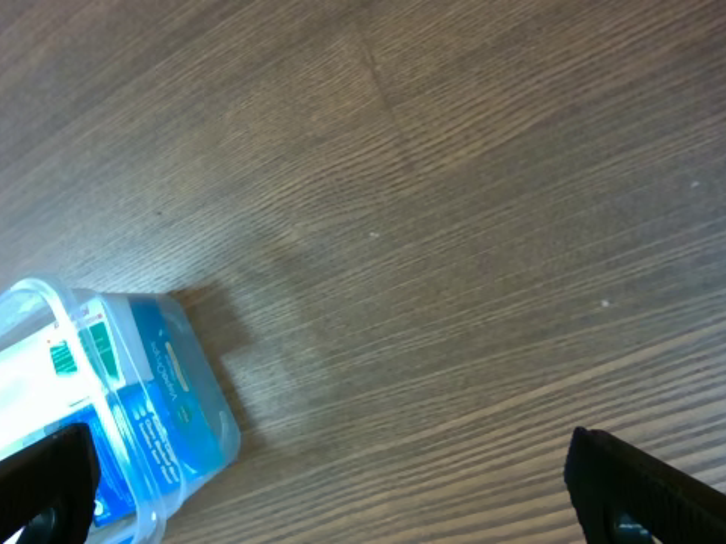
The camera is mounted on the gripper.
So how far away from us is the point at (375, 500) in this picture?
10.7 inches
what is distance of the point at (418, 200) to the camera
10.5 inches
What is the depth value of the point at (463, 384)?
10.3 inches
